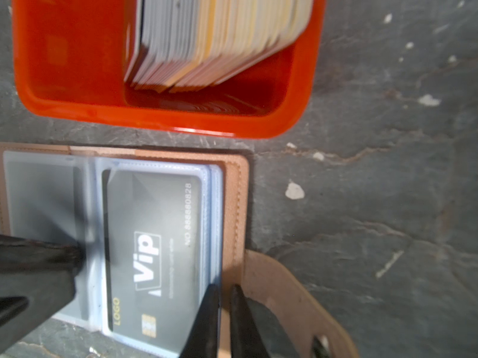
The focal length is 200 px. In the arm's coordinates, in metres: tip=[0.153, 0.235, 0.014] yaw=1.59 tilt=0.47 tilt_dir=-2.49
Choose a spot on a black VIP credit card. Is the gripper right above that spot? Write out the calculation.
Black VIP credit card: pixel (152, 232)
Spot straight below the gripper: (224, 292)
Error right in the picture ≈ -0.035 m
Error up in the picture ≈ 0.026 m
Picture right, in the arm's axes = (cos(yaw), sin(yaw)) = (cos(1.59), sin(1.59)) = (-0.019, 1.000)
Picture up, in the arm's axes = (-sin(yaw), cos(yaw)) = (-1.000, -0.019)
Move = error right × picture right + error up × picture up = -0.035 × (-0.019, 1.000) + 0.026 × (-1.000, -0.019) = (-0.025, -0.035) m
New position = tip + move = (0.153, 0.235) + (-0.025, -0.035) = (0.128, 0.200) m
Length of the move = √((-0.025)² + (-0.035)²) = 0.043 m
Lined up (within 0.02 m)? 0.043 ≥ 0.02, so no
